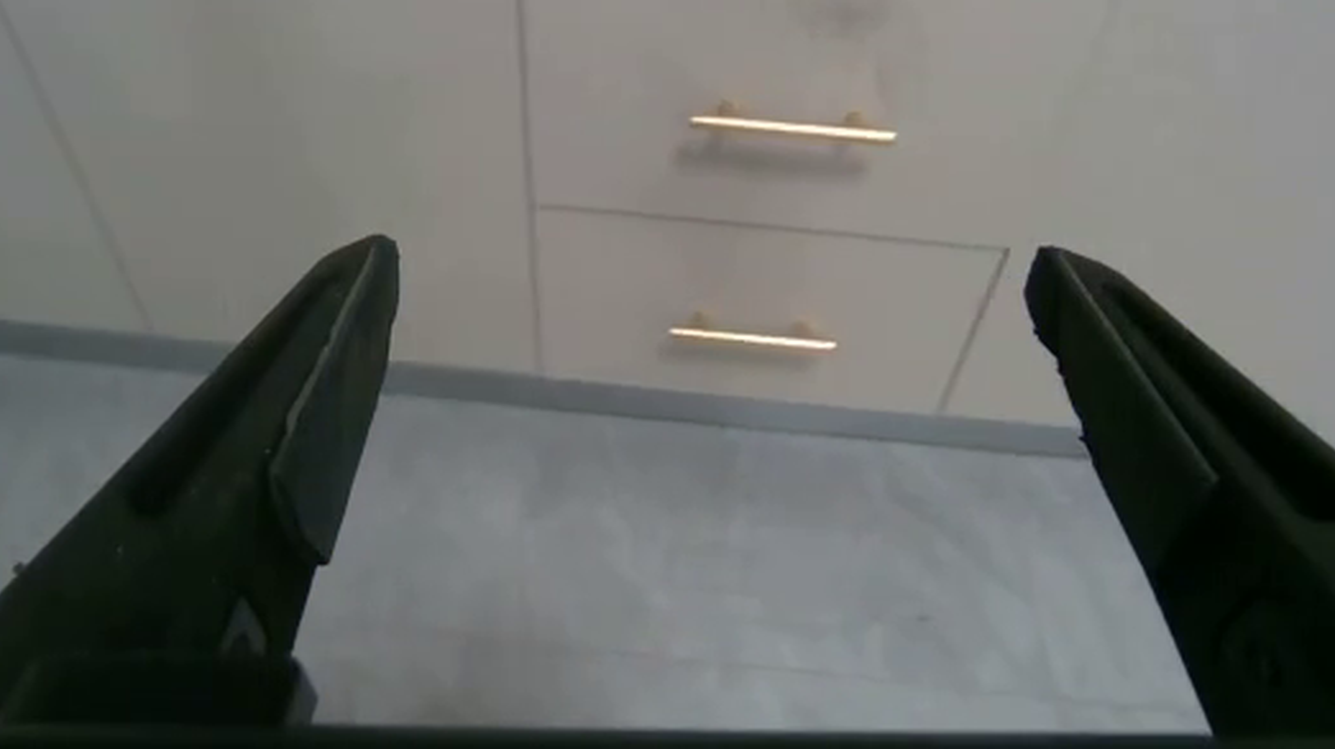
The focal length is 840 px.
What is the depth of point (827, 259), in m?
0.69
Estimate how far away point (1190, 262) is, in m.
0.68
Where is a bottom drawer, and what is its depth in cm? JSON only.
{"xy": [755, 290], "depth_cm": 72.1}
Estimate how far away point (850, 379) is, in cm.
78.8
